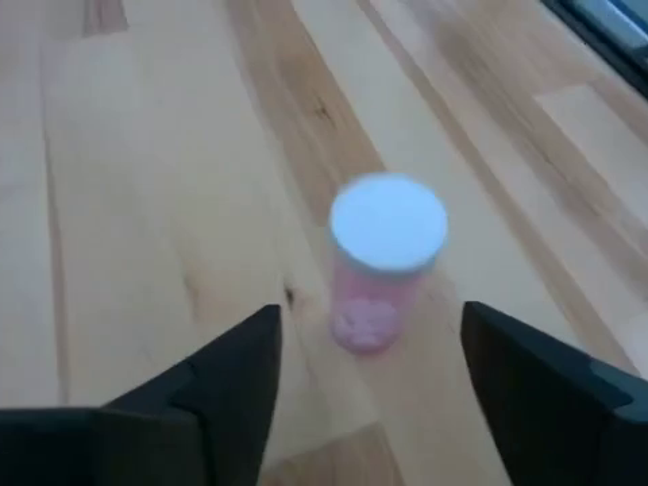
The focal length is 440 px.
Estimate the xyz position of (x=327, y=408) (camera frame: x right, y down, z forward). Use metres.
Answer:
(0.001, 0.051, 0.135)

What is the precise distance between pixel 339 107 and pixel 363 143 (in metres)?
0.03

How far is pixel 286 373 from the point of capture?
14.0 cm

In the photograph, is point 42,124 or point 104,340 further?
point 42,124

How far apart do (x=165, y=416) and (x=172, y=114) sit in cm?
17.4

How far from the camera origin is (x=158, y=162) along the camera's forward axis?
0.610 feet

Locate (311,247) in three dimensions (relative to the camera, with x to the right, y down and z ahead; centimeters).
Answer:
(-0.5, 0.2, 16.5)

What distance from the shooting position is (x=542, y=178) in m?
0.19

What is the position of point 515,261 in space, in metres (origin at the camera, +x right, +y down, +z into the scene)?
(0.073, 0.007, 0.164)

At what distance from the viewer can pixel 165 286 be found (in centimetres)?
15.5

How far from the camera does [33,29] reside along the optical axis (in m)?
0.23

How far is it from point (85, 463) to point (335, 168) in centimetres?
15.9

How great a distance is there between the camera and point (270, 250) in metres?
0.16

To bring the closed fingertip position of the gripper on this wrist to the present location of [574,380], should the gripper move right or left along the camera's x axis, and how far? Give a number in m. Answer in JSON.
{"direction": "right", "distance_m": 0.026}

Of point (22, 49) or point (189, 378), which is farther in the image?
point (22, 49)

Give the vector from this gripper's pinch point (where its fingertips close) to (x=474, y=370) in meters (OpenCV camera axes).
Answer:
(0.022, 0.009, -0.012)

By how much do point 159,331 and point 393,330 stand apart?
78mm

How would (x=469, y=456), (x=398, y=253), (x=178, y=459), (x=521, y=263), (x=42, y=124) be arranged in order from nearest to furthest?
1. (x=178, y=459)
2. (x=398, y=253)
3. (x=469, y=456)
4. (x=521, y=263)
5. (x=42, y=124)

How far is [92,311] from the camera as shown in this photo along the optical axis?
0.15 m

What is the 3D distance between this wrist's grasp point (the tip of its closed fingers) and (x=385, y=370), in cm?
3.9

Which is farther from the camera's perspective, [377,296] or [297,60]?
[297,60]

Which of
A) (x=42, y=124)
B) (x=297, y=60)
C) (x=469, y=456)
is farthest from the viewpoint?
(x=297, y=60)

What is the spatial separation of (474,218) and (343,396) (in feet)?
0.29

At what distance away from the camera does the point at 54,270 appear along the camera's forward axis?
0.517 feet

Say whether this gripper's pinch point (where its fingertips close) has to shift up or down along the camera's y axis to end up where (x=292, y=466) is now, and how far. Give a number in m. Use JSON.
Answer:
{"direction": "down", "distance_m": 0.045}

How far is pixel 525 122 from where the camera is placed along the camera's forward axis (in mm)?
204
